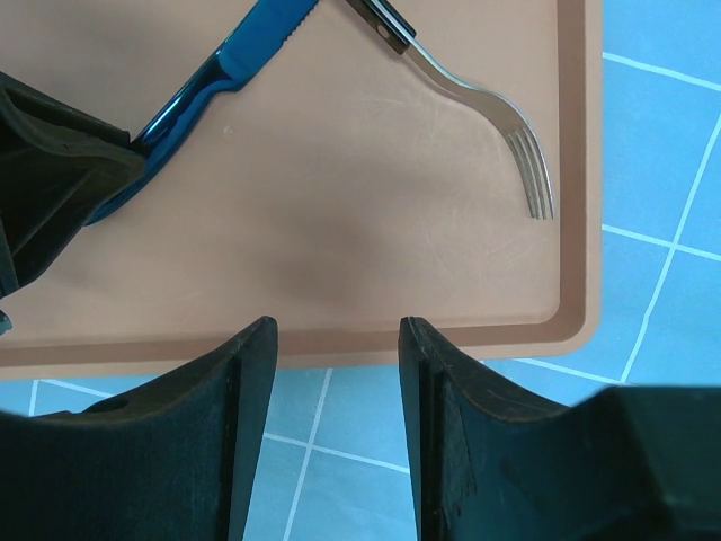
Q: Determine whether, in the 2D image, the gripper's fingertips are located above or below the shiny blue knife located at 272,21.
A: below
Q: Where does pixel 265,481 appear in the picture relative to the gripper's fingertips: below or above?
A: below
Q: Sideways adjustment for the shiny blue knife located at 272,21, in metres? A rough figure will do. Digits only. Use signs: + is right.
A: -0.03
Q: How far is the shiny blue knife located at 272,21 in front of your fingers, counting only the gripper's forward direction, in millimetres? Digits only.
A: 135
